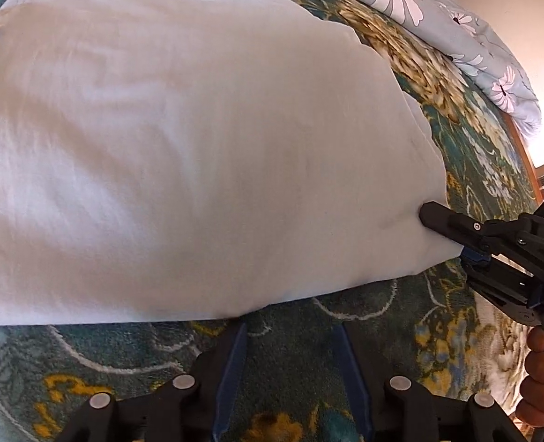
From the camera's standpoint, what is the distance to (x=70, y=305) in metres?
0.092

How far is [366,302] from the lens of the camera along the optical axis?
15.3cm

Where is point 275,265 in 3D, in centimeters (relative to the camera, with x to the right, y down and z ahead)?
(0.2, 2.1, 13.4)

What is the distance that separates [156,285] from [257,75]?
13.1 centimetres

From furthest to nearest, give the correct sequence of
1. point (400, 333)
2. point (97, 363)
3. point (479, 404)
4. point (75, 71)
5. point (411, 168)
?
point (411, 168) > point (400, 333) > point (75, 71) > point (97, 363) > point (479, 404)

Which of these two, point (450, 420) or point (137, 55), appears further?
point (137, 55)

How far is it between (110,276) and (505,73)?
822 mm

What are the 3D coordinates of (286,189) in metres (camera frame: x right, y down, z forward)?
(0.007, -0.016, 0.145)

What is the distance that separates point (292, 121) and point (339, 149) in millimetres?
33

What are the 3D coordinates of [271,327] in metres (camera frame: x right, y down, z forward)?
(-0.001, 0.049, 0.126)

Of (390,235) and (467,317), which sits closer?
(390,235)

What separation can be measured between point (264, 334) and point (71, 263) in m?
0.091

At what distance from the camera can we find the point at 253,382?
0.114 meters

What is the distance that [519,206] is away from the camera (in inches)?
13.85

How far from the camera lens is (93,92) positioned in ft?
0.385

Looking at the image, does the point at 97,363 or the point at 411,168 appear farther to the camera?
the point at 411,168

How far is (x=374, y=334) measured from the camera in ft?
0.486

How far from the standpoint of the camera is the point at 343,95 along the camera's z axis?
181 mm

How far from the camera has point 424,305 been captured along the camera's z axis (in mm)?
174

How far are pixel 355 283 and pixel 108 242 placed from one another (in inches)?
4.93

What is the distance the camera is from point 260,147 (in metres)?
0.146

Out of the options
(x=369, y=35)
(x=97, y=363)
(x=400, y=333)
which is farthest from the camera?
(x=369, y=35)

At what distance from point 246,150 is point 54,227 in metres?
0.097
